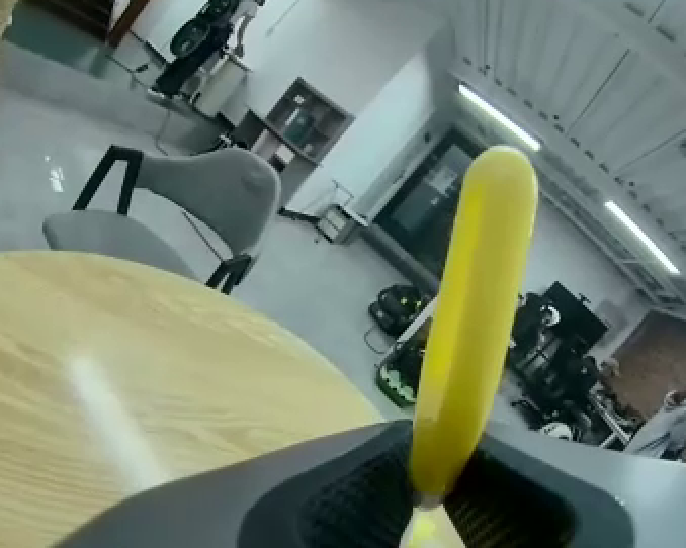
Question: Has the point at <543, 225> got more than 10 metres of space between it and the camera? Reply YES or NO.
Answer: NO.

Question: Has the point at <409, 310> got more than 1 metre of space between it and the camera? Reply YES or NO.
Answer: YES.

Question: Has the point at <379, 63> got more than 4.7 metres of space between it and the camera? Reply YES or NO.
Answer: NO.

